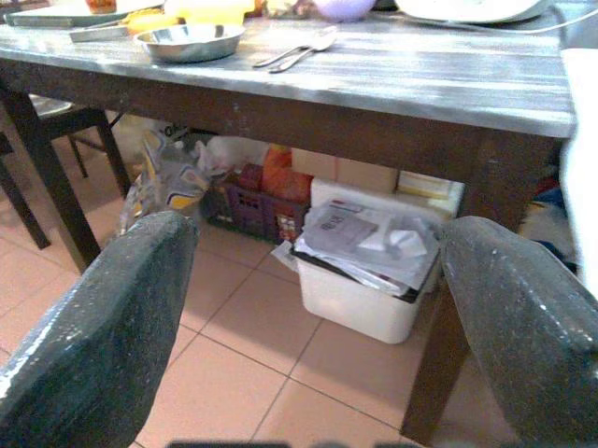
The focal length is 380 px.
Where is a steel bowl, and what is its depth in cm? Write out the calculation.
Position in the image: (169, 44)
Endpoints: (140, 43), (237, 43)
Apparent span = 237 − 140 = 97 px
Real span ≈ 12.9 cm
Depth = focal length × real span ÷ apparent span = 380 × 12.9 ÷ 97 = 50.5 cm
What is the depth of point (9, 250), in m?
1.298
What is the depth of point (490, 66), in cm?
45.6
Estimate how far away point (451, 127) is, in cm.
38.3
